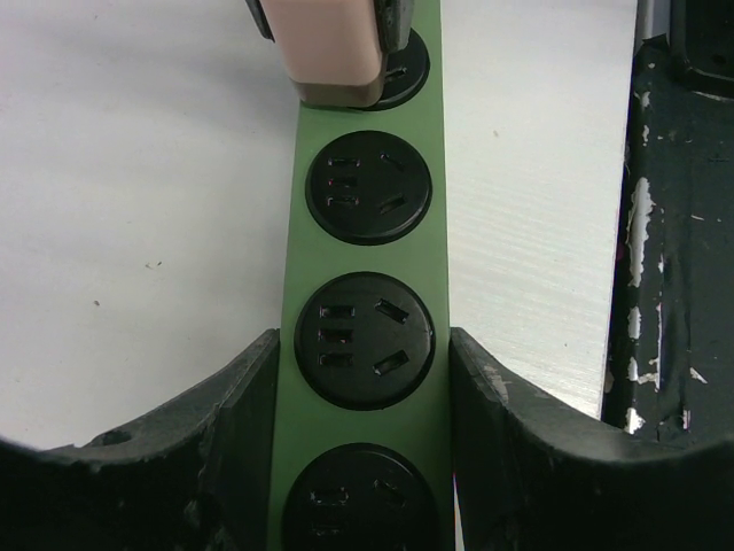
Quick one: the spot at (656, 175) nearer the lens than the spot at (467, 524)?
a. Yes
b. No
b
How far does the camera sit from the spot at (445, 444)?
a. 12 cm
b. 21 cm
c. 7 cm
a
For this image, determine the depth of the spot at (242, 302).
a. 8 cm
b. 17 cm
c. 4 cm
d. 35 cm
b
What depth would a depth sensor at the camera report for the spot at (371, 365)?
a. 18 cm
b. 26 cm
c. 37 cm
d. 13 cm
d
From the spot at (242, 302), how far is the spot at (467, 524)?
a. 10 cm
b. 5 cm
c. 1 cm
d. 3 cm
a
